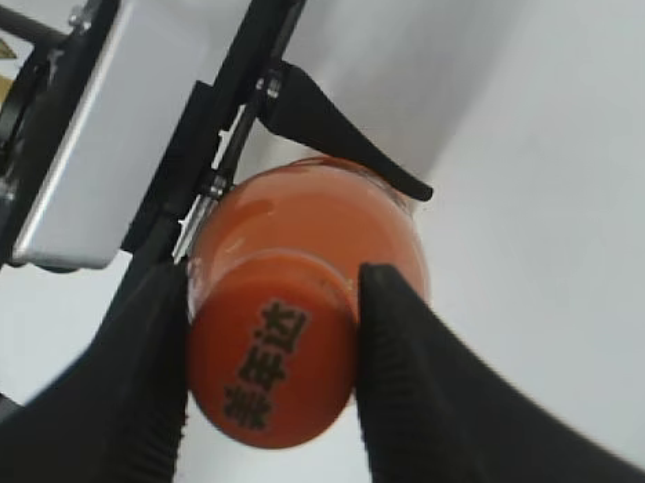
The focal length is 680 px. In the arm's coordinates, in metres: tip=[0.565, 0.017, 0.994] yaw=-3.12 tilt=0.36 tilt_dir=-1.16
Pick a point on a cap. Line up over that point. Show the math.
Cap: at (270, 360)
Going straight down, the gripper lands at: (275, 319)
Offset right in the image ≈ 0.001 m
Offset up in the image ≈ -0.004 m
Image right, in the arm's axes = (cos(yaw), sin(yaw)) = (cos(-3.12), sin(-3.12)) = (-1.000, -0.022)
Image up, in the arm's axes = (-sin(yaw), cos(yaw)) = (0.022, -1.000)
Move = offset right × image right + offset up × image up = 0.001 × (-1.000, -0.022) + (-0.004) × (0.022, -1.000) = (-0.001, 0.004) m
Goal = tip + move = (0.565, 0.017) + (-0.001, 0.004) = (0.564, 0.021) m
Length of the move = √((-0.001)² + 0.004²) = 0.004 m
Lined up already (within 0.02 m)? 0.004 < 0.02, so yes
